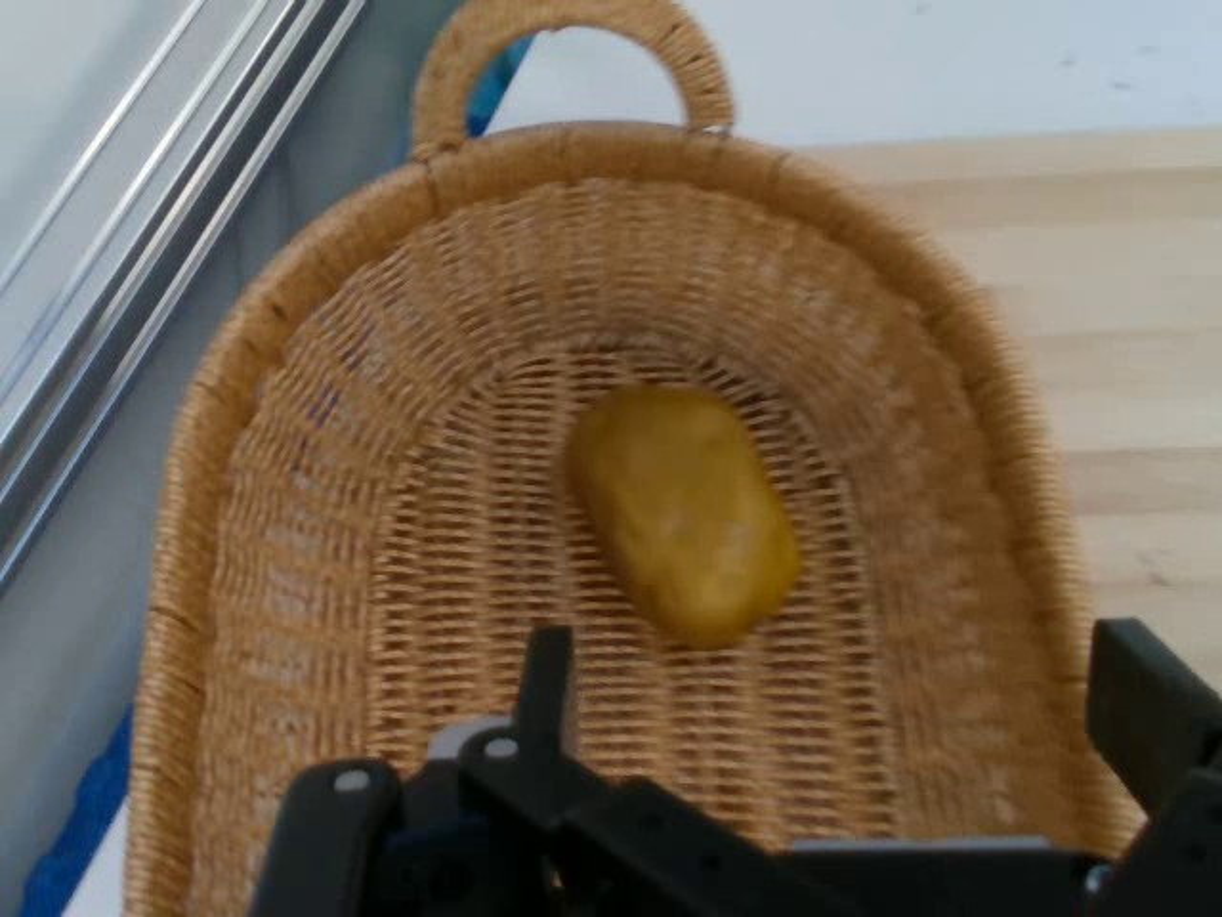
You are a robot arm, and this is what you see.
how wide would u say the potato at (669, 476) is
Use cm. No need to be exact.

6 centimetres

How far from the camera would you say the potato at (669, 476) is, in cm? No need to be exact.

36 centimetres

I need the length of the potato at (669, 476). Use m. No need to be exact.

0.09 metres

